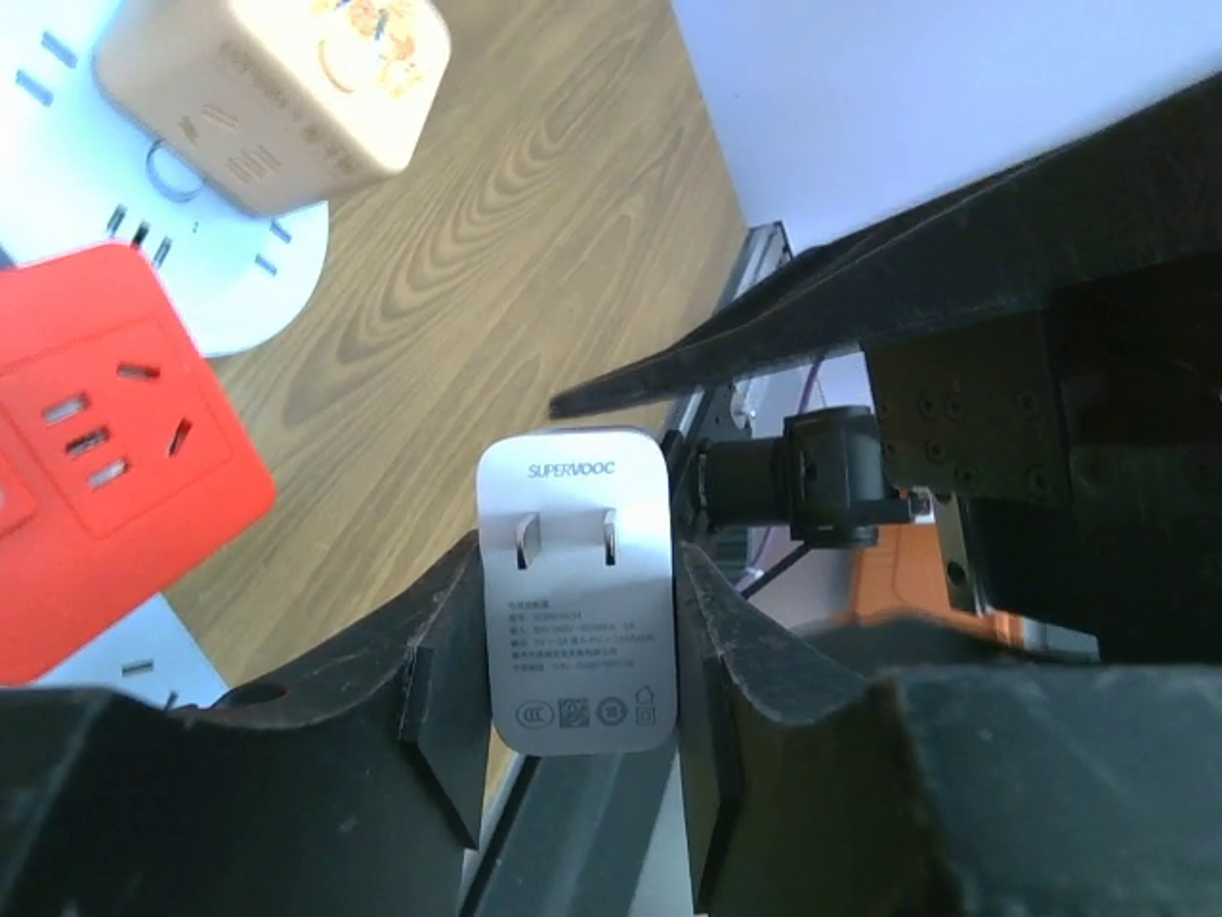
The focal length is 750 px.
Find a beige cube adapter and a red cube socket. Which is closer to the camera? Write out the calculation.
Beige cube adapter: at (294, 100), depth ~ 17.2 cm
Red cube socket: at (134, 472), depth ~ 13.4 cm
Compare the depths: 13.4 < 17.2
Answer: red cube socket
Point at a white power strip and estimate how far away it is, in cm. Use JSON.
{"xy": [86, 180], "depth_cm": 18.0}
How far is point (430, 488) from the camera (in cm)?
31.7
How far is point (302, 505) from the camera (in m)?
0.263
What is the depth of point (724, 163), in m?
0.644
